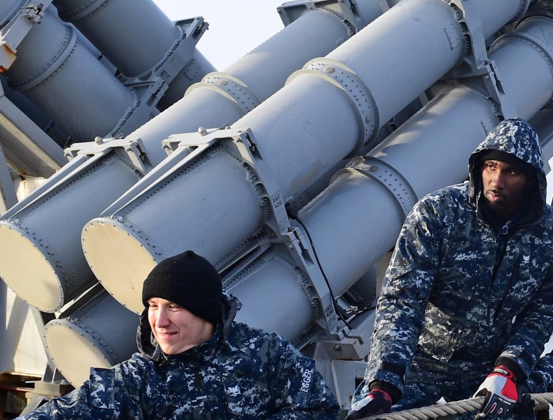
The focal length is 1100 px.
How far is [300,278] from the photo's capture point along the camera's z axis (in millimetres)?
7053

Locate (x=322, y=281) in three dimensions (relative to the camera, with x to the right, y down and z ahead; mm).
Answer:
(292, 458, 7068)

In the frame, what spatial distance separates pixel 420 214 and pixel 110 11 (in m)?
5.69

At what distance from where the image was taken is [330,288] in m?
7.20

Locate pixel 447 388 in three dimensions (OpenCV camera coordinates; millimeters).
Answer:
(675, 703, 4379)

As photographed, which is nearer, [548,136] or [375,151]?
[375,151]

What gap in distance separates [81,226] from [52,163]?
1854mm

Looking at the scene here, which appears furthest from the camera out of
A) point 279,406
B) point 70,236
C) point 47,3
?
point 47,3

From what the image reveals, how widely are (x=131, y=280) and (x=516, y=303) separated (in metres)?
2.85

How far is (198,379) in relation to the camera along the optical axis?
11.1 feet

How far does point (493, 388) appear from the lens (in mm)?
4006

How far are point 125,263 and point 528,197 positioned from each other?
2.94 m

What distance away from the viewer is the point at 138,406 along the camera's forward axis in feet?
11.0

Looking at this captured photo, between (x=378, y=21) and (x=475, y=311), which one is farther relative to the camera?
(x=378, y=21)

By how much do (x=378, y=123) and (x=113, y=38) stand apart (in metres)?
2.97

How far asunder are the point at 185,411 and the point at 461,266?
137 centimetres

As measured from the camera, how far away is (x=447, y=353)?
435 centimetres

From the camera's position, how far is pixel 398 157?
7.66 meters

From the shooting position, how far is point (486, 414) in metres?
3.96

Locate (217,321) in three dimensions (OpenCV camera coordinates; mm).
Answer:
(-180, 338, 3344)

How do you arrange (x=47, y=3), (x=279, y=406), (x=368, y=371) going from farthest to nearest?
(x=47, y=3)
(x=368, y=371)
(x=279, y=406)

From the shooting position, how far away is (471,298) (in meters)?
4.28

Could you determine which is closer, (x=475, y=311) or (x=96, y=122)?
(x=475, y=311)
